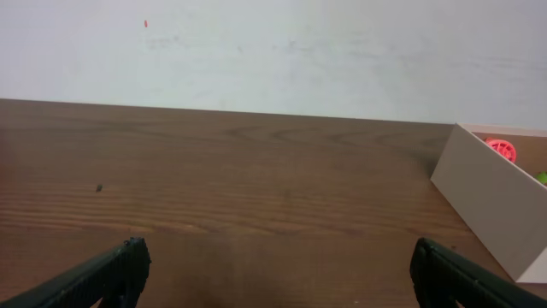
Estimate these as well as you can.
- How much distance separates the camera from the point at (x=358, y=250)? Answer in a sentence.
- The camera sees the point at (x=358, y=250) at a depth of 31.4 centimeters.
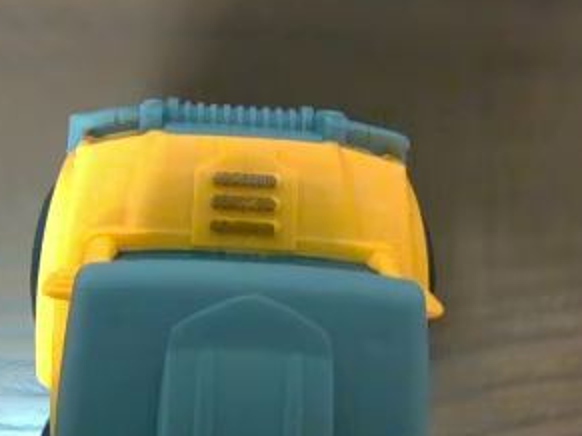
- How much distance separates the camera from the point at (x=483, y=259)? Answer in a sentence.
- The camera sees the point at (x=483, y=259) at a depth of 16.1 centimeters.
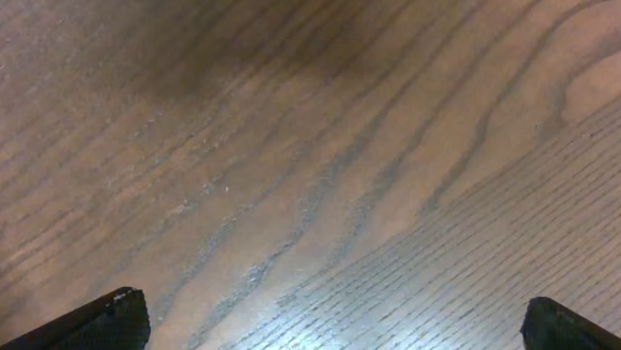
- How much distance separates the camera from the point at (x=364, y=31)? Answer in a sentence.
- The camera sees the point at (x=364, y=31) at a depth of 17.7 centimeters.
